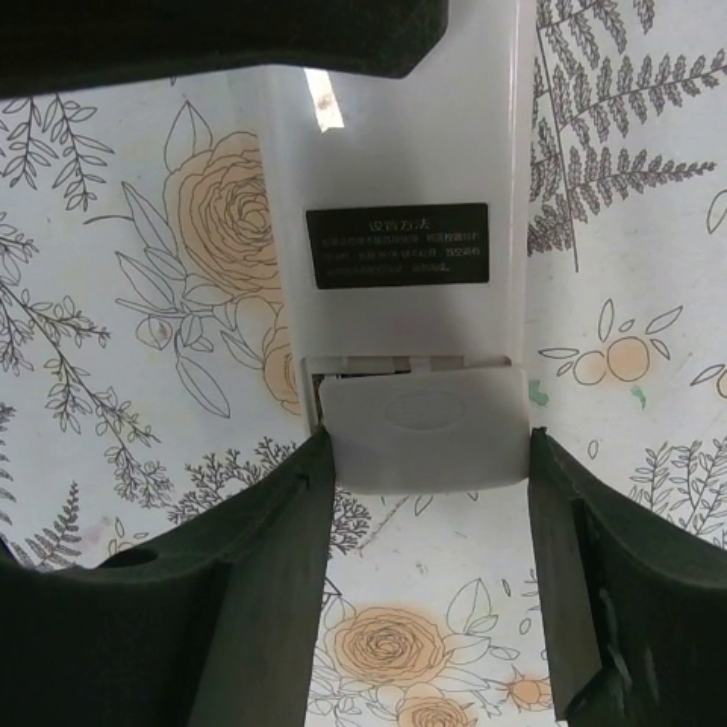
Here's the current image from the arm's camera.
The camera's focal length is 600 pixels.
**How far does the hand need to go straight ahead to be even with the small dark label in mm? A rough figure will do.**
16 mm

